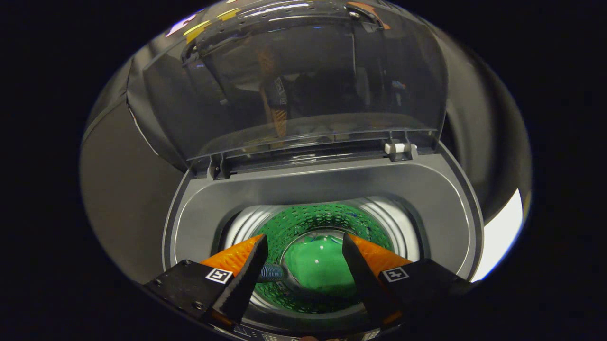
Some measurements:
Input: Quick check: how far is the point at x=428, y=166 from the point at x=195, y=190, in millimetres?
Output: 329 mm
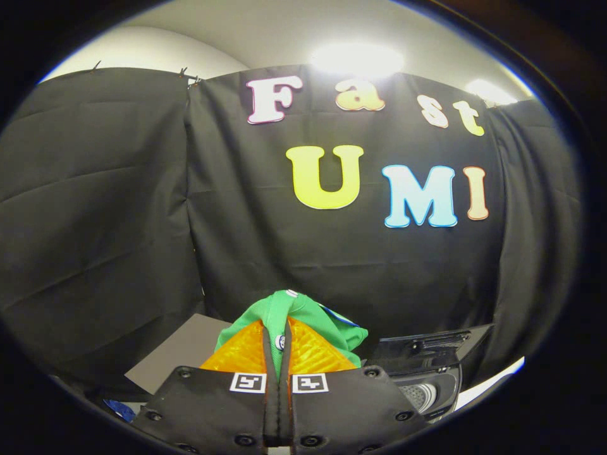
Input: Quick check: how far is the point at x=411, y=203 from the grey flat board at x=182, y=354, in millimetres?
Output: 1008 mm
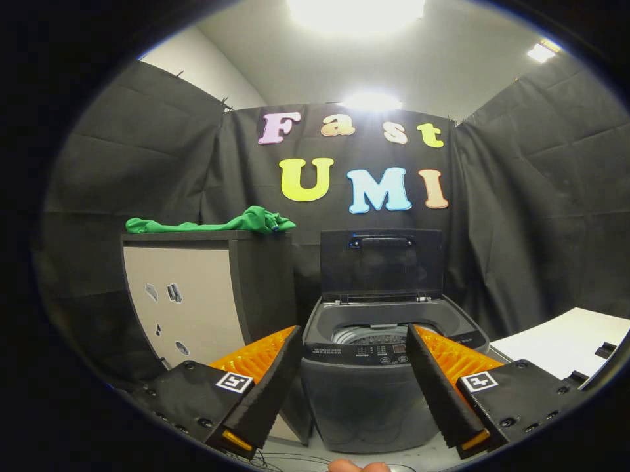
Input: Quick check: how far is the point at x=454, y=250 from the cabinet at x=195, y=295, in millimetres?
Output: 1304 mm
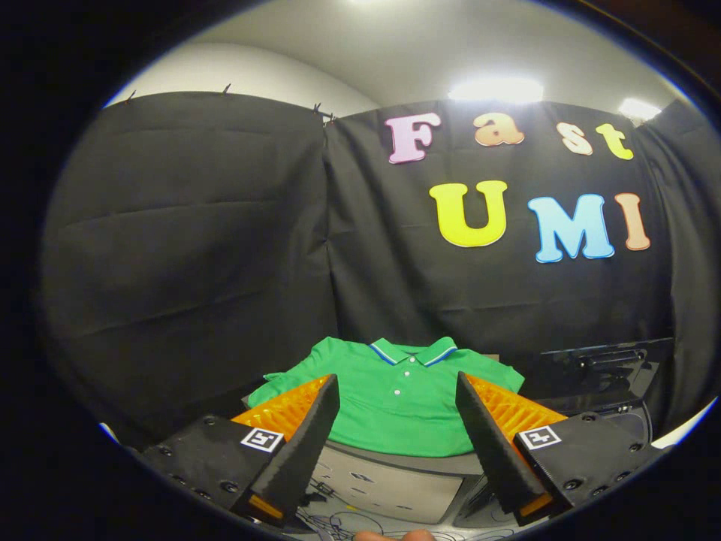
Input: Quick check: how far is the green polo shirt at x=396, y=397 from the raised black lid at x=601, y=365, in millimetres?
Output: 423 mm
